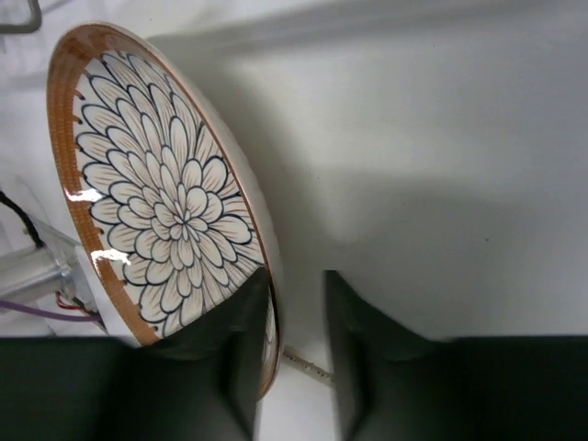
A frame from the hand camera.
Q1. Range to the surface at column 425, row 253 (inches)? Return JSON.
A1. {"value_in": 4.8}

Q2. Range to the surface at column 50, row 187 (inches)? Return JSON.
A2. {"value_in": 15.1}

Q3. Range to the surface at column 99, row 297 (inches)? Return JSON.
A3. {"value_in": 15.7}

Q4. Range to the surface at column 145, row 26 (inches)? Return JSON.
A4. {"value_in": 6.9}

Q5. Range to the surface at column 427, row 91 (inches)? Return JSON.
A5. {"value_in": 4.0}

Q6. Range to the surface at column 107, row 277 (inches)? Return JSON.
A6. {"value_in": 10.3}

